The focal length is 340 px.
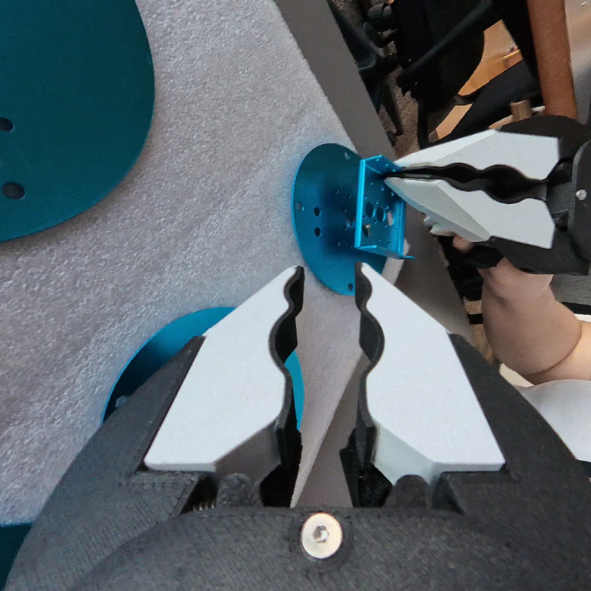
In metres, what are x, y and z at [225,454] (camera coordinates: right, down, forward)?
(-0.013, 0.030, 0.066)

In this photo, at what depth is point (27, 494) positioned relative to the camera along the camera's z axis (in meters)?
0.10

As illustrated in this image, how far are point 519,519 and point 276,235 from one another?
127mm

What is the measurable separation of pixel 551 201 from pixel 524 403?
0.18 meters

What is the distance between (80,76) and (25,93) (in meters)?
0.02

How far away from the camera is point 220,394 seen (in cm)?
8.0

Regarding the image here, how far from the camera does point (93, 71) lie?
10.8 cm

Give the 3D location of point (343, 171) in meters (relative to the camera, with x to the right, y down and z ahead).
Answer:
(0.027, -0.066, 0.181)

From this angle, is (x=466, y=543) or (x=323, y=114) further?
(x=323, y=114)

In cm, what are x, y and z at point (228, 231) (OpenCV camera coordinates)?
(-2.5, -2.5, 13.7)

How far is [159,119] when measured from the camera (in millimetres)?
121

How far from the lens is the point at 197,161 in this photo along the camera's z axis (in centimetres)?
13.0

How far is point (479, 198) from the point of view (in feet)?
0.56

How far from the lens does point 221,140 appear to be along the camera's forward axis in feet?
0.45

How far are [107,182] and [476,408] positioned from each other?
11.8cm

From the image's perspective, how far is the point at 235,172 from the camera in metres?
0.14

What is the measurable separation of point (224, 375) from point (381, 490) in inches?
5.47

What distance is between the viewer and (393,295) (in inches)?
4.27

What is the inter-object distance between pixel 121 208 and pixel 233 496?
92 mm
